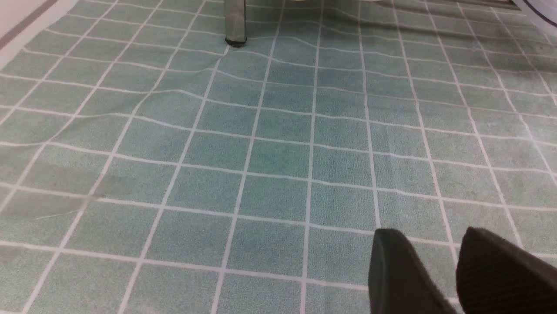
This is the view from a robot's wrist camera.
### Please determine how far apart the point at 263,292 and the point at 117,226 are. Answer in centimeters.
That's roughly 9.9 centimeters.

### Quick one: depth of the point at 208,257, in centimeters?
23.3 centimeters or so.

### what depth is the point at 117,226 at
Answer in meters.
I'd estimate 0.243 meters.

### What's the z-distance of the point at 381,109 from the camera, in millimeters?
354 millimeters.

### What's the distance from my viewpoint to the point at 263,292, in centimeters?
I'd say 22.2 centimeters.

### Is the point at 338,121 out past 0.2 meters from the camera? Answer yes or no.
Yes

